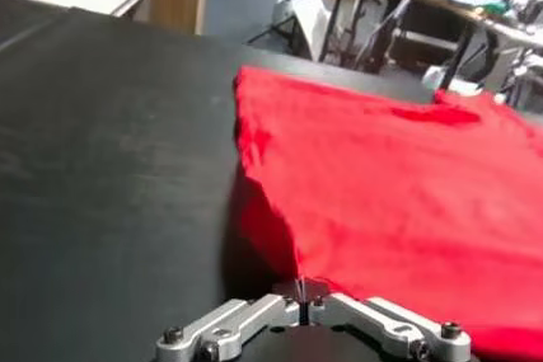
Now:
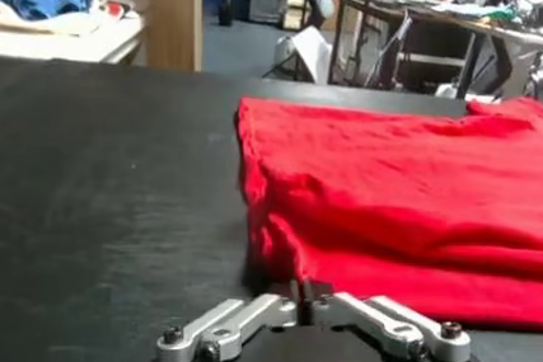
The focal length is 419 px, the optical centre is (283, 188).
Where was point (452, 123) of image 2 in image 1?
[415, 109]
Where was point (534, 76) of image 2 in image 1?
[516, 71]
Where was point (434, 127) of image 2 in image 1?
[399, 111]
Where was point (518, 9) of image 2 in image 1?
[513, 2]
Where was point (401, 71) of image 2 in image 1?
[395, 48]
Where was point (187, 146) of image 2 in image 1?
[193, 104]
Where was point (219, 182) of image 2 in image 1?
[217, 137]
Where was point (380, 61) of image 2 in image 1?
[375, 37]
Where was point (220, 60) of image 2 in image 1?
[219, 14]
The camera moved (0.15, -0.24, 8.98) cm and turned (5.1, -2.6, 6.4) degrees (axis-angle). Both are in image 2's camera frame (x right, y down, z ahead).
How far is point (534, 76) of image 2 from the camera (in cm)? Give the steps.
Match in image 1: (516, 71)
Lens distortion: small
Without the rotation = (516, 71) rotated by (-5.1, 2.6, -6.4) degrees = (523, 82)
Shift in x = 523 - 534 = -11 px
Pixels from centre = 523 - 283 = 240 px
Depth = (focal length * move right - pixels from centre * move ahead) / shift = (419 * 0.15 - 240 * 8.98) / (-11) = (62.85 - 2155.2) / (-11) = -2092.35 / (-11) = 190.2 cm
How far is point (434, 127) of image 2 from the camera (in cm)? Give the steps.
Match in image 1: (399, 111)
Lens distortion: small
Without the rotation = (399, 111) rotated by (-5.1, 2.6, -6.4) degrees = (411, 135)
Shift in x = 411 - 434 = -23 px
Pixels from centre = 411 - 283 = 128 px
Depth = (focal length * move right - pixels from centre * move ahead) / shift = (419 * 0.15 - 128 * 8.98) / (-23) = (62.85 - 1149.44) / (-23) = -1086.59 / (-23) = 47.2 cm
